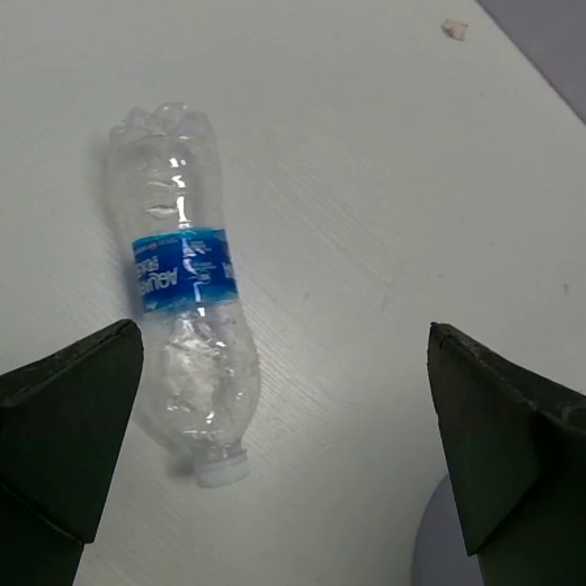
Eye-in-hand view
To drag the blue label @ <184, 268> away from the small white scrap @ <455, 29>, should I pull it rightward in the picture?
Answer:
no
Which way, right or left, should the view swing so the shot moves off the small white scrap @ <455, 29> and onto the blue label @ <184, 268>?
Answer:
left
